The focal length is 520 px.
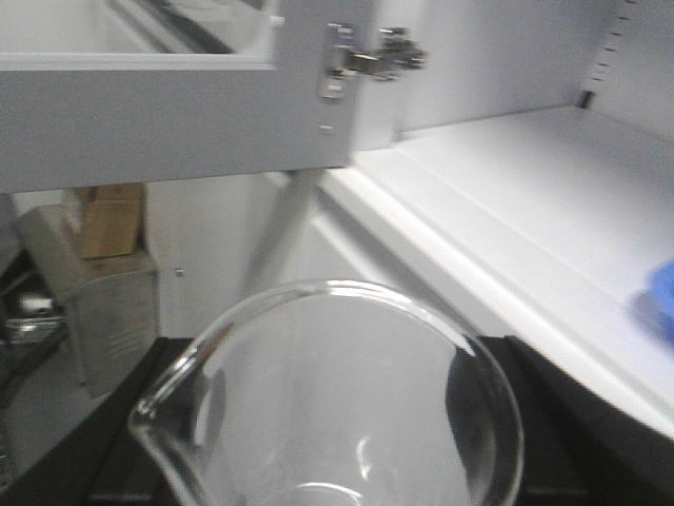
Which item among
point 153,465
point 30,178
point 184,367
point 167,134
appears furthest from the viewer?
point 167,134

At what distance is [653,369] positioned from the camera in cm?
32.7

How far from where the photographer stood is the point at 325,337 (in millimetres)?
115

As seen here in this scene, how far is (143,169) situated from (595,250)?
1.196 feet

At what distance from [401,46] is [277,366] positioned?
39.5cm

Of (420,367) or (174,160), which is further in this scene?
(174,160)

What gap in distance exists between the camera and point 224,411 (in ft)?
0.337

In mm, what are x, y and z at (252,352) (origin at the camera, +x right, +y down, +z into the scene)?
(-17, 25, 110)

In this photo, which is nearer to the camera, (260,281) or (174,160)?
(174,160)

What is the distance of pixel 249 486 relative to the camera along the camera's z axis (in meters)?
0.110

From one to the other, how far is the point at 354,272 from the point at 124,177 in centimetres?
19.3

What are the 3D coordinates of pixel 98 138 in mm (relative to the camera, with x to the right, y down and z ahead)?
(-160, -65, 356)

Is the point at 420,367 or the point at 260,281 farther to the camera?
the point at 260,281

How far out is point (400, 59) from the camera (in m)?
0.461

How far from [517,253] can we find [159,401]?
373 mm

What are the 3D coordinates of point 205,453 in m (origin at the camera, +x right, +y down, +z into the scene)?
(-0.024, 0.040, 0.095)

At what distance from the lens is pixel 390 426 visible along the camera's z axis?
11.7 centimetres

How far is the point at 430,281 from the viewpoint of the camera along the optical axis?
403 mm

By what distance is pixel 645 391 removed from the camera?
313 millimetres

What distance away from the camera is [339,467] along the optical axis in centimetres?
12.1

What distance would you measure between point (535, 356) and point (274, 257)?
1.454 feet

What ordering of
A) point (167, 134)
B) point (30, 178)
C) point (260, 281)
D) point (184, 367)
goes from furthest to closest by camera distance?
point (260, 281)
point (167, 134)
point (30, 178)
point (184, 367)

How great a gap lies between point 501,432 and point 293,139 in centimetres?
38.8
